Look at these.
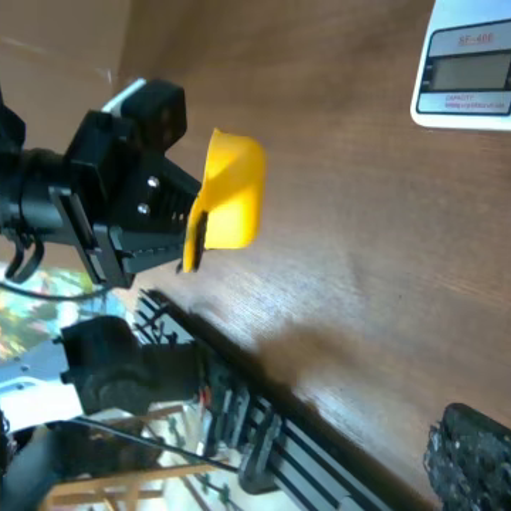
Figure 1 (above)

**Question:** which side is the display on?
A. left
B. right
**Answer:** B

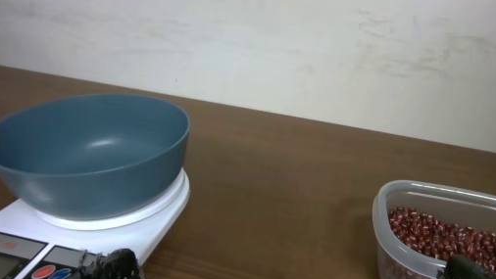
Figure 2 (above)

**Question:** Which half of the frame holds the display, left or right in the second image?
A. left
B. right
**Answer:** A

